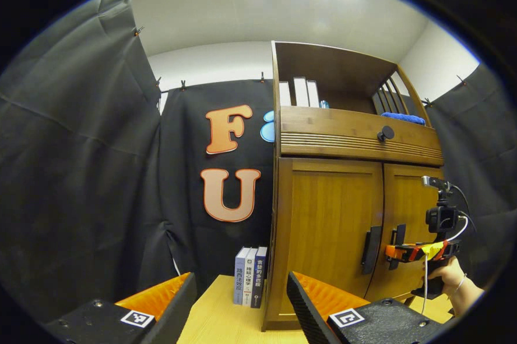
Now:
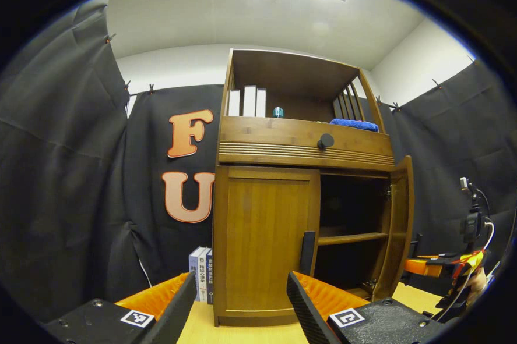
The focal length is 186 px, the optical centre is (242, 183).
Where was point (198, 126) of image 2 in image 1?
[237, 121]
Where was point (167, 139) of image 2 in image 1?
[205, 136]
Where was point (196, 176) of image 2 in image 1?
[238, 173]
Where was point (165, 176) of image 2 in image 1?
[204, 174]
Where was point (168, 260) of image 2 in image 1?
[204, 261]
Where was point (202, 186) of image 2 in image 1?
[244, 183]
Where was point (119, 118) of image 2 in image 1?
[152, 114]
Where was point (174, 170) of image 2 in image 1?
[214, 167]
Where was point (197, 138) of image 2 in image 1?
[237, 133]
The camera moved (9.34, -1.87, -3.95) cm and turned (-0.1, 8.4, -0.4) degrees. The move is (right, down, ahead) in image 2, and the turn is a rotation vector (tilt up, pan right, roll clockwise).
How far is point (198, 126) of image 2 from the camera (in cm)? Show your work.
In image 1: (237, 121)
Lens distortion: too large to triangulate
Depth ≈ 109.2 cm
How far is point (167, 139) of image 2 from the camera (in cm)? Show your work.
In image 1: (205, 136)
Lens distortion: too large to triangulate
Depth ≈ 108.3 cm
